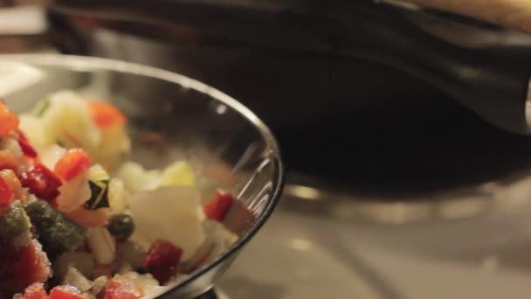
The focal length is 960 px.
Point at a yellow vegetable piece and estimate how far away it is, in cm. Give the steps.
Pixel: (178, 175)
Endpoints: (161, 177), (193, 173)
Apparent size = √((193 - 161)² + (177 - 173)²) = 32 px
Actual size ≈ 1.1 cm
Distance = focal length · actual size / apparent size = 960 · 1.1 / 32 = 33.0 cm
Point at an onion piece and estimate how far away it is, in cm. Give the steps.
Pixel: (101, 245)
Endpoints: (95, 227), (108, 263)
Apparent size = √((108 - 95)² + (263 - 227)²) = 38 px
Actual size ≈ 1.1 cm
Distance = focal length · actual size / apparent size = 960 · 1.1 / 38 = 27.8 cm
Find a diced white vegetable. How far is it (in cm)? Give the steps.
Pixel: (168, 218)
Endpoints: (128, 202), (203, 232)
Apparent size = √((203 - 128)² + (232 - 202)²) = 81 px
Actual size ≈ 2.4 cm
Distance = focal length · actual size / apparent size = 960 · 2.4 / 81 = 28.4 cm
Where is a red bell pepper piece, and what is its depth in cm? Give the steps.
Pixel: (163, 260)
Endpoints: (160, 282), (166, 240)
Apparent size = √((166 - 160)² + (282 - 240)²) = 42 px
Actual size ≈ 1.2 cm
Distance = focal length · actual size / apparent size = 960 · 1.2 / 42 = 27.4 cm
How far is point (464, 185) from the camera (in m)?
0.34
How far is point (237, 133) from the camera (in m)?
0.31
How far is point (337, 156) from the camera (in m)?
0.33
